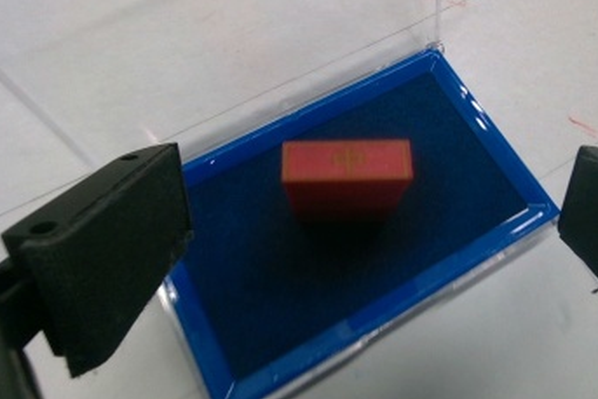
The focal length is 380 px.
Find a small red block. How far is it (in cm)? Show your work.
Location: (347, 175)
Endpoints: (283, 181), (412, 177)
Apparent size = sqrt((412 - 283)^2 + (181 - 177)^2) = 129 px
True size ≈ 3.3 cm
Distance from the camera = focal length * true size / apparent size = 380 * 3.3 / 129 = 9.7 cm
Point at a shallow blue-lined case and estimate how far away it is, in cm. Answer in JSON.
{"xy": [468, 244], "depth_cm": 13.2}
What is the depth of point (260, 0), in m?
0.180
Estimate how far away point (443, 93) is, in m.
0.151
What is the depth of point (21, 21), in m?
0.170
